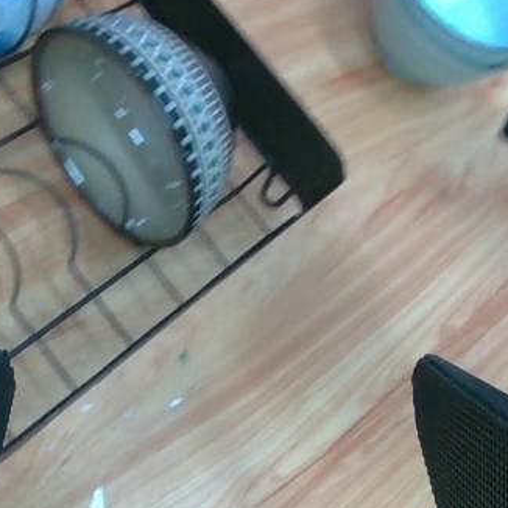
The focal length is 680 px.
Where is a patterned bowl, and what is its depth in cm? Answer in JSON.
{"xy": [139, 172], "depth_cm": 34.3}
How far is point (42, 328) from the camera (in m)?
0.318
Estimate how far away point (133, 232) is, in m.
0.348
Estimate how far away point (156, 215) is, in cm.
33.6
